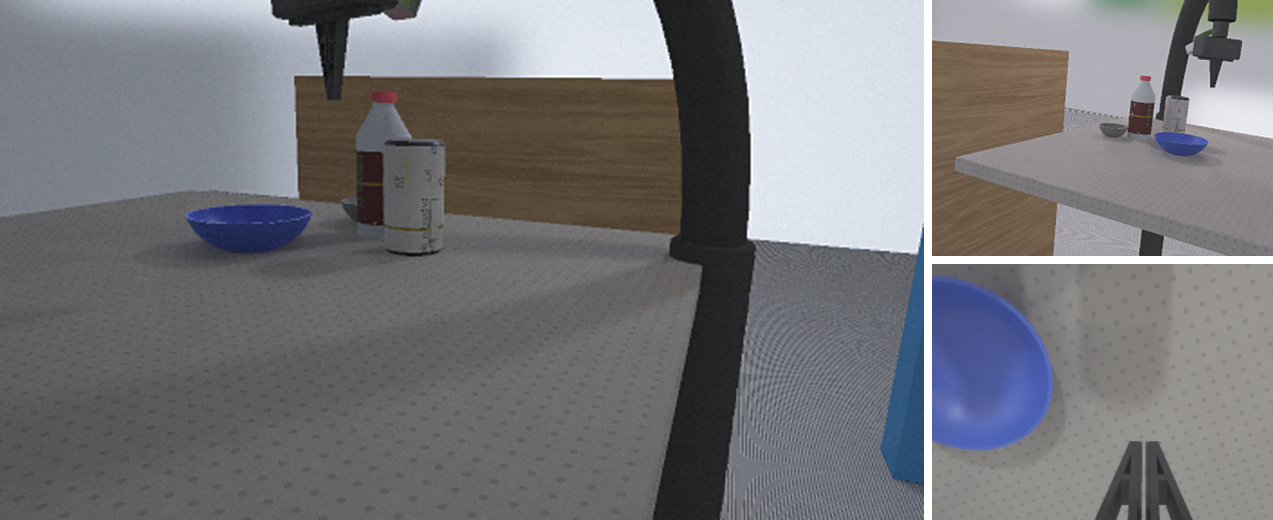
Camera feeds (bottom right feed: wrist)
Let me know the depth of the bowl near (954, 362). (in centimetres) Looks like 27.8 cm.
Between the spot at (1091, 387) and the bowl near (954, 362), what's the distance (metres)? About 0.111 m apart.
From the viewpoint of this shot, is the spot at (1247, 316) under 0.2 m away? no
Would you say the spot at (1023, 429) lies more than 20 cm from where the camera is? yes
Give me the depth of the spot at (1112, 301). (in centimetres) Around 24.4 cm.
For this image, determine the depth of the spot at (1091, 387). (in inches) 11.0 in.
